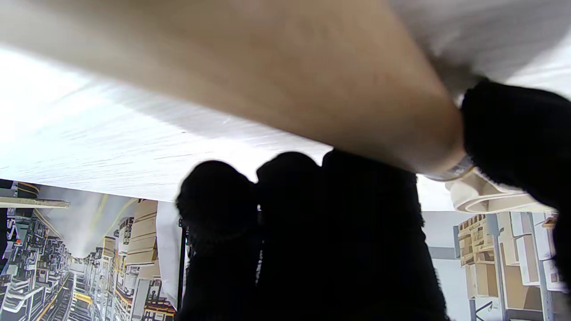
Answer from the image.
camera distance: pixel (89, 149) less than pixel (539, 52)?
=> No
Please determine whether pixel (528, 50) is closer to the camera than pixel (164, 162).
=> Yes
How far is pixel (487, 74) to pixel (89, 149), in cm? Round it. Write numbers in words.
=> Twenty-one centimetres
Determine whether pixel (75, 165) or pixel (515, 76) is closer to the camera.
=> Pixel (515, 76)
Based on this photo, what's the distance between pixel (164, 162) and pixel (539, 52), in cm? Round it. Write numbers in words.
=> Twenty centimetres
Distance of pixel (487, 74) from the lens, in cm? Round it. Write numbers in words.
=> Eight centimetres
What is the Euclidean distance between pixel (75, 165) and pixel (515, 76), in cm? Round it. Write numbers in words.
=> Twenty-seven centimetres
